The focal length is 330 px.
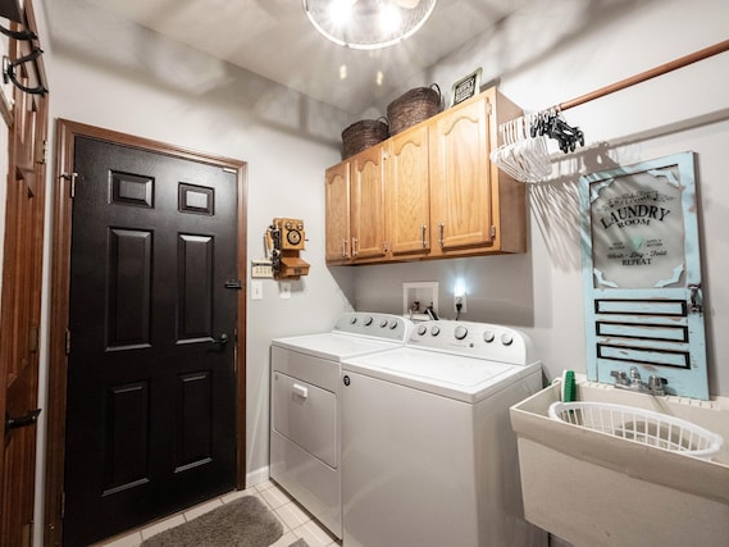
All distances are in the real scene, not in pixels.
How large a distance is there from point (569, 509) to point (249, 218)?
7.01ft

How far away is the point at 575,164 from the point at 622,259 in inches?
19.6

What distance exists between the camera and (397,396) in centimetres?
138

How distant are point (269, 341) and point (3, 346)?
1.48 meters

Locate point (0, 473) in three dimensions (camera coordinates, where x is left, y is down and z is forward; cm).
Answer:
(98, 54, 83)

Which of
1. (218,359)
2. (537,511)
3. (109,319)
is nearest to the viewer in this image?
(537,511)

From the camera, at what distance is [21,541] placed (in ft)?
3.88

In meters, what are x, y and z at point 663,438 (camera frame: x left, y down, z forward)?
(-1.08, 0.60, 1.24)

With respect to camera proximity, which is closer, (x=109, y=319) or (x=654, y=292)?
(x=654, y=292)

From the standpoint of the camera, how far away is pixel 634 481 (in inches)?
36.8

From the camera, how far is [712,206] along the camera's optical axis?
4.21ft

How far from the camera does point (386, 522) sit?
4.58 ft

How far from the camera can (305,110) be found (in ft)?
8.35

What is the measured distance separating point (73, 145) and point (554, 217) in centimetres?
246

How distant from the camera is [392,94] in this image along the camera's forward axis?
8.40ft

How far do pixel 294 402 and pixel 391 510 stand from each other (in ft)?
2.69

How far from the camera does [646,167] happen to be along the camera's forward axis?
4.63 ft

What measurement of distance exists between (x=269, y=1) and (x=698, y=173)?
2128 mm

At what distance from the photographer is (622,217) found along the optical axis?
58.0 inches

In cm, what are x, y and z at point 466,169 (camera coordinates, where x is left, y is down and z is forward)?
(-51, -53, 168)

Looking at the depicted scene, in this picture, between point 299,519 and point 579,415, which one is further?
point 299,519

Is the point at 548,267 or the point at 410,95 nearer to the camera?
the point at 548,267

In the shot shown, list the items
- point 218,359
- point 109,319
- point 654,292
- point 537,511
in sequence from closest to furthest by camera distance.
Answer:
point 537,511
point 654,292
point 109,319
point 218,359
